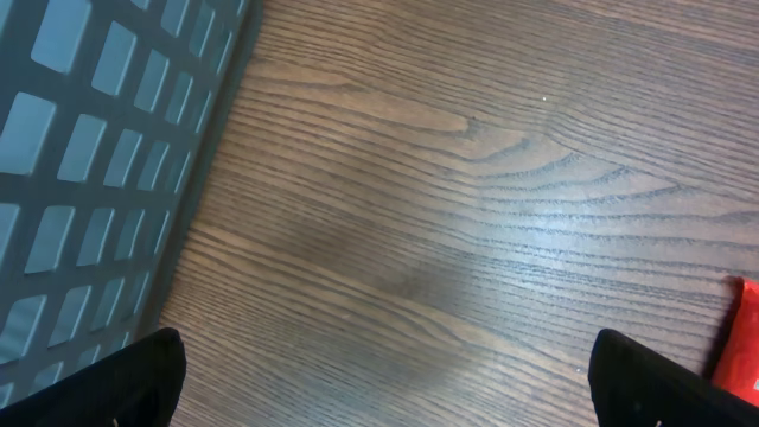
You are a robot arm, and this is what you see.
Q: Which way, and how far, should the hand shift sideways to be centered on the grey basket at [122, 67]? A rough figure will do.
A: left: 102 mm
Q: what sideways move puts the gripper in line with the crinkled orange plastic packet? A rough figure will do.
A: right: 197 mm
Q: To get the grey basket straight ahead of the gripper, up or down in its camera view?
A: up
